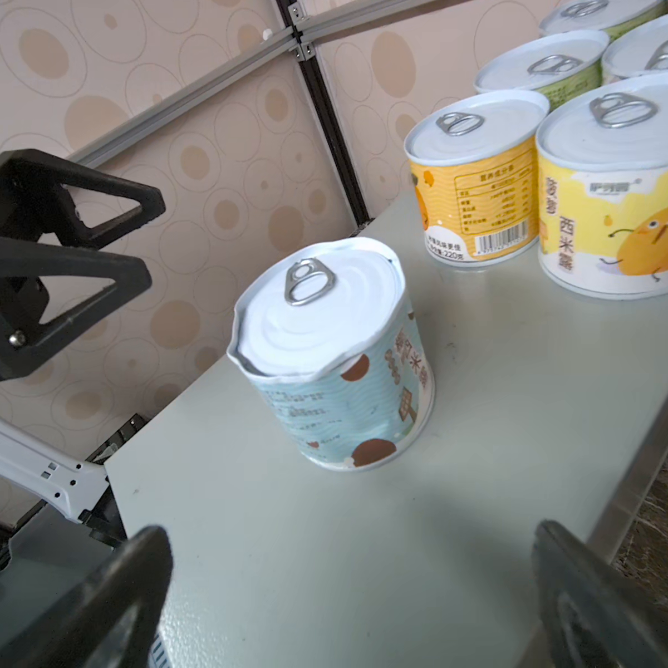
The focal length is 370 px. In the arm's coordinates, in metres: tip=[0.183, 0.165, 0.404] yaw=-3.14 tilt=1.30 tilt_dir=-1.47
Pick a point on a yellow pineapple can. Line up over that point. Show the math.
Yellow pineapple can: pixel (646, 147)
Where the gripper would land: (396, 597)
Offset right in the picture ≈ 0.123 m
Offset up in the picture ≈ 0.111 m
Picture right, in the arm's axes = (cos(yaw), sin(yaw)) = (cos(-3.14), sin(-3.14)) = (-1.000, -0.002)
Picture up, in the arm's axes = (-sin(yaw), cos(yaw)) = (0.002, -1.000)
Move = offset right × picture right + offset up × picture up = 0.123 × (-1.000, -0.002) + 0.111 × (0.002, -1.000) = (-0.123, -0.111) m
Goal = tip + move = (0.183, 0.165) + (-0.123, -0.111) = (0.060, 0.054) m
Distance to move = √((-0.123)² + (-0.111)²) = 0.166 m
Lined up already (within 0.02 m)? 0.166 ≥ 0.02, so no
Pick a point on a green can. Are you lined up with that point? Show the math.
Green can: pixel (553, 65)
Where the gripper would land: (396, 597)
Offset right in the picture ≈ 0.134 m
Offset up in the picture ≈ 0.225 m
Picture right, in the arm's axes = (cos(yaw), sin(yaw)) = (cos(-3.14), sin(-3.14)) = (-1.000, -0.002)
Picture up, in the arm's axes = (-sin(yaw), cos(yaw)) = (0.002, -1.000)
Move = offset right × picture right + offset up × picture up = 0.134 × (-1.000, -0.002) + 0.225 × (0.002, -1.000) = (-0.134, -0.225) m
Goal = tip + move = (0.183, 0.165) + (-0.134, -0.225) = (0.049, -0.060) m
Distance to move = √((-0.134)² + (-0.225)²) = 0.262 m
Lined up (within 0.02 m)? 0.262 ≥ 0.02, so no
